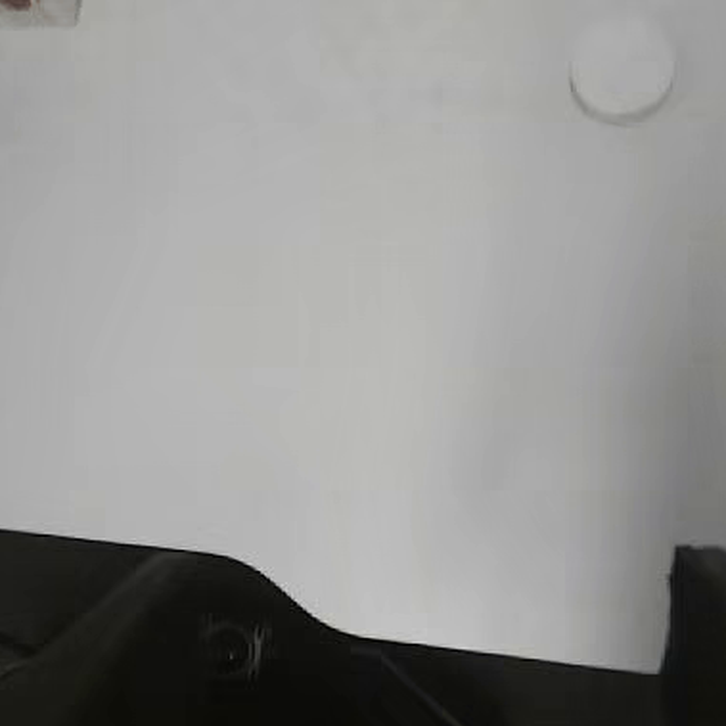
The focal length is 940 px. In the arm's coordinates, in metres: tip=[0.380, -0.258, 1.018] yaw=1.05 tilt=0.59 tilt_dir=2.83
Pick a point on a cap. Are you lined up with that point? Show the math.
Cap: pixel (623, 69)
Going straight down, the gripper lands at: (512, 583)
Error right in the picture ≈ 0.048 m
Error up in the picture ≈ 0.198 m
Picture right, in the arm's axes = (cos(yaw), sin(yaw)) = (cos(1.05), sin(1.05)) = (0.498, 0.867)
Picture up, in the arm's axes = (-sin(yaw), cos(yaw)) = (-0.867, 0.498)
Move = error right · picture right + error up · picture up = 0.048 · (0.498, 0.867) + 0.198 · (-0.867, 0.498) = (-0.148, 0.140) m
Goal = tip + move = (0.380, -0.258) + (-0.148, 0.140) = (0.232, -0.118) m
Length of the move = √((-0.148)² + 0.140²) = 0.204 m
Lined up (within 0.02 m)? 0.204 ≥ 0.02, so no
